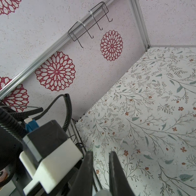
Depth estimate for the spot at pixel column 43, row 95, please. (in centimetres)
about 62.4 centimetres
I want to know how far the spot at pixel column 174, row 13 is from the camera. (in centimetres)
about 52.8 centimetres
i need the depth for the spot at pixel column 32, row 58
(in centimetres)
about 54.1 centimetres
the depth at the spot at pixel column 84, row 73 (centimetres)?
about 68.2 centimetres
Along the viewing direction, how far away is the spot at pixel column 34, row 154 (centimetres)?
about 9.0 centimetres
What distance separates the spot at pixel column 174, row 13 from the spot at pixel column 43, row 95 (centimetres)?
about 79.3 centimetres
